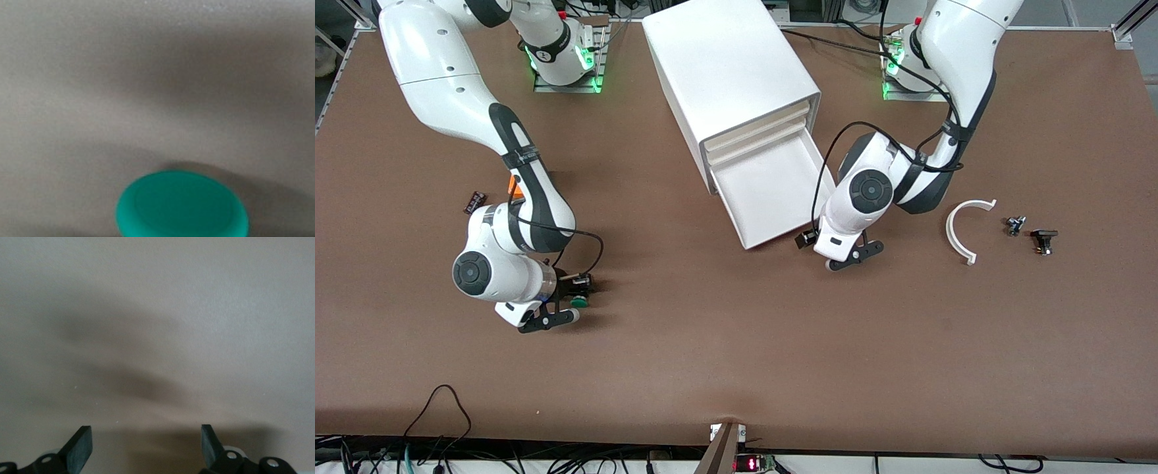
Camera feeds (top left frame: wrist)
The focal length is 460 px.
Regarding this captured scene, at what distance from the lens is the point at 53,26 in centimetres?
16.5

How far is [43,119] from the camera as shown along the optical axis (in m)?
0.174

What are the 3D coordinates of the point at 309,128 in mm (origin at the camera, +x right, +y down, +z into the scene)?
(51, 3, 152)

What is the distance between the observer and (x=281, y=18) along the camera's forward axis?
0.480 feet

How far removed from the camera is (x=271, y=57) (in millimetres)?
150

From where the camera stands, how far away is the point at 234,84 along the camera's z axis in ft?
0.506

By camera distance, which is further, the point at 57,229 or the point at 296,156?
the point at 57,229

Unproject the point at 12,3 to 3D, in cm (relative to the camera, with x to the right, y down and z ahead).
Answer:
(-5.1, -4.1, 16.7)

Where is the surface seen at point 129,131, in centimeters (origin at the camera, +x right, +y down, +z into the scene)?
(-1.0, 0.5, 16.7)

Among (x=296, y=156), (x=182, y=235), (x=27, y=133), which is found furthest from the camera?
(x=27, y=133)

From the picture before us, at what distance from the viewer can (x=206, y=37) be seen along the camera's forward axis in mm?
153

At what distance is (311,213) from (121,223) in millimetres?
70

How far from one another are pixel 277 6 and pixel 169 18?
0.036 metres

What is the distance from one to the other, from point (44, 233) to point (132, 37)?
0.085 metres

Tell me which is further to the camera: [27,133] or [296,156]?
[27,133]

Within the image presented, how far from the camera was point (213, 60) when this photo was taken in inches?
6.07

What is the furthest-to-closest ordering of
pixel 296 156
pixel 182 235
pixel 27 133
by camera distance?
pixel 27 133
pixel 296 156
pixel 182 235

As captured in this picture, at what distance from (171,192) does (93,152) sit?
46 mm

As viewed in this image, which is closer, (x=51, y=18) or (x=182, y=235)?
(x=182, y=235)

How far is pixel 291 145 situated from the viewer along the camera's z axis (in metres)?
0.154

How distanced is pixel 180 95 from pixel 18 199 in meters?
0.077

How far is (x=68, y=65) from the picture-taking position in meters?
0.167
